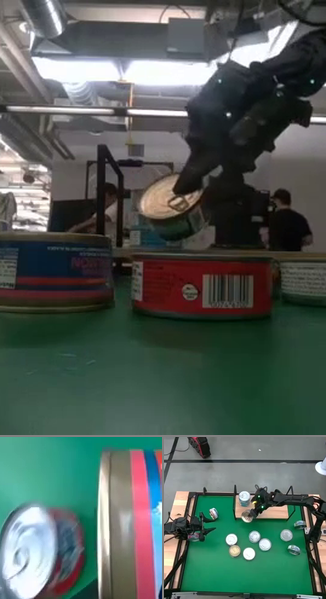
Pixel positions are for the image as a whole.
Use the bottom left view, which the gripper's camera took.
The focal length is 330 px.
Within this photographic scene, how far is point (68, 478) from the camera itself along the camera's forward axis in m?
0.33

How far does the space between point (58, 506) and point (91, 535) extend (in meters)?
0.06

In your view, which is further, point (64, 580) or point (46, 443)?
point (46, 443)

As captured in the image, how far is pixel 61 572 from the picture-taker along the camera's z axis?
27.7 centimetres

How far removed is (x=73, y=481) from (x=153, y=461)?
225 mm

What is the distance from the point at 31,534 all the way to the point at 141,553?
224 mm

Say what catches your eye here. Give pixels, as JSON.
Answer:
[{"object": "red-pink band", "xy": [144, 572]}]

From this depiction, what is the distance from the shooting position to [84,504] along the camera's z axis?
302 mm

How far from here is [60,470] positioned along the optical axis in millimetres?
335

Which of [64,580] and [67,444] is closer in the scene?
[64,580]

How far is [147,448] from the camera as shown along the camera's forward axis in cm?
26.0

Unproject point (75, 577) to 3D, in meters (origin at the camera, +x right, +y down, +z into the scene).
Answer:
(-0.004, 0.051, 0.287)

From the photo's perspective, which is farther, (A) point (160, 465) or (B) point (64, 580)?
(B) point (64, 580)

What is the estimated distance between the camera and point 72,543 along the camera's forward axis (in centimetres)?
27.9

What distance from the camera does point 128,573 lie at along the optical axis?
80 mm

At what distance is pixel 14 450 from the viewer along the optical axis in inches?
15.73

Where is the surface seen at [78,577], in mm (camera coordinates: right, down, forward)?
(-1, 52, 290)
